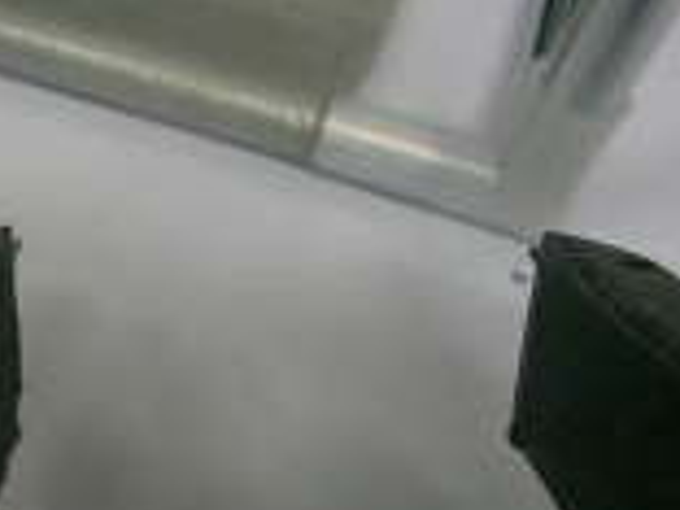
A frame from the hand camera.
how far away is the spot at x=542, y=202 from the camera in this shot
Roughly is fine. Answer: Roughly 0.14 metres from the viewpoint.
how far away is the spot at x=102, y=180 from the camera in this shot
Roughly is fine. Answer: Roughly 0.14 metres from the viewpoint.
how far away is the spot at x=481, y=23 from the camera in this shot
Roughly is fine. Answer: Roughly 0.16 metres from the viewpoint.
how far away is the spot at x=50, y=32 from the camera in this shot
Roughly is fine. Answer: Roughly 0.14 metres from the viewpoint.
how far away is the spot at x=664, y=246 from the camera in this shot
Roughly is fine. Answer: Roughly 0.14 metres from the viewpoint.
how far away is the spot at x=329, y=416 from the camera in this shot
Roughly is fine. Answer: Roughly 0.12 metres from the viewpoint.
